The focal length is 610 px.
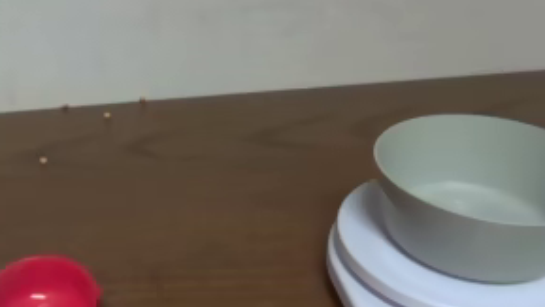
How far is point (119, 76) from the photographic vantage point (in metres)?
0.596

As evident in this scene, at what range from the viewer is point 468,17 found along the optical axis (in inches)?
26.24

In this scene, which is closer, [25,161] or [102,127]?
[25,161]

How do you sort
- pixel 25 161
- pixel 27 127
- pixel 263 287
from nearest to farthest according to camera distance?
pixel 263 287
pixel 25 161
pixel 27 127

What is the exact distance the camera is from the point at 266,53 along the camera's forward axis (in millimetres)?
626

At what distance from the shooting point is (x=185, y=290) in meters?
0.365

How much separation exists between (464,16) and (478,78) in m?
0.068

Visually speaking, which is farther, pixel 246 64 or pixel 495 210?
pixel 246 64

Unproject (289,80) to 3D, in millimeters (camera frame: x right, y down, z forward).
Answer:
(15, -75, 646)

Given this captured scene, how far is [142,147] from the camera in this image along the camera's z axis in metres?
0.526

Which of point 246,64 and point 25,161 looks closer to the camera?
point 25,161

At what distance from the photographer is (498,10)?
671 millimetres

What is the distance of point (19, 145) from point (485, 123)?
0.375m

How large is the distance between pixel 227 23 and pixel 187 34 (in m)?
0.040

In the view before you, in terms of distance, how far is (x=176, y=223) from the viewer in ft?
1.406

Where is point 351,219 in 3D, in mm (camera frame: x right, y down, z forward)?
(46, 40, 373)

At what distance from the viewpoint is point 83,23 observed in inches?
22.22

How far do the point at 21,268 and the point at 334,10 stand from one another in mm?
414

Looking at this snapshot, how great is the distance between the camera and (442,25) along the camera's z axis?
662mm

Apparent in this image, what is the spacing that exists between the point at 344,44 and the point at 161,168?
250 millimetres

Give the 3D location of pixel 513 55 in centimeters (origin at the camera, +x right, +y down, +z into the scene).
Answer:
(25.4, -10.4, 70.1)

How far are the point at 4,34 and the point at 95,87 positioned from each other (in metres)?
0.098

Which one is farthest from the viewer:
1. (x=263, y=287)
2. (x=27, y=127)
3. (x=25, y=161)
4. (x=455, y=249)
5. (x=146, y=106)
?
(x=146, y=106)
